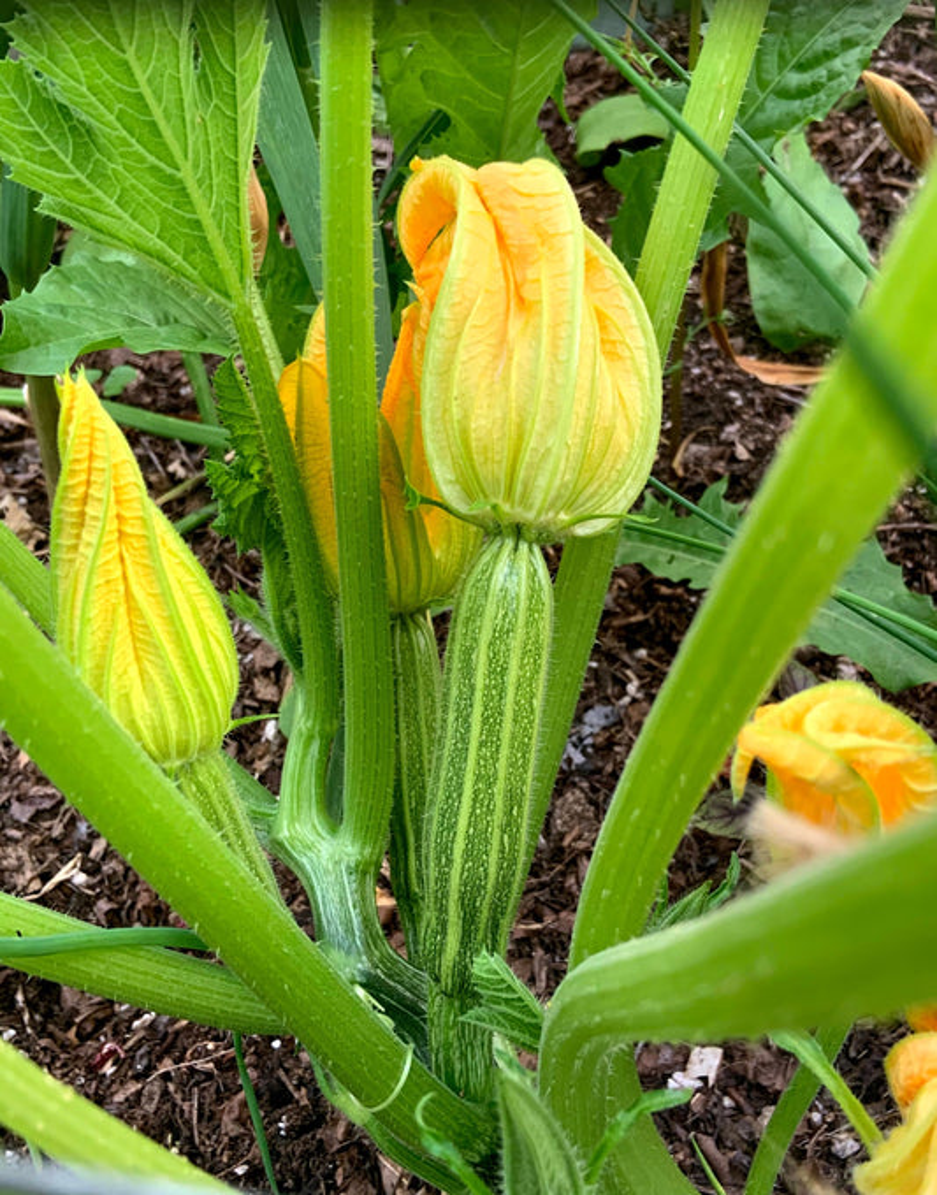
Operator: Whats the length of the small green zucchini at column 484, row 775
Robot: 13.7 cm
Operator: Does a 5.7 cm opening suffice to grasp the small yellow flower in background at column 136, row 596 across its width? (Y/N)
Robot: Y
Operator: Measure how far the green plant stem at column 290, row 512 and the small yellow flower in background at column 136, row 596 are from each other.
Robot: 7.2 cm
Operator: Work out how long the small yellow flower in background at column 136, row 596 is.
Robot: 9.4 cm
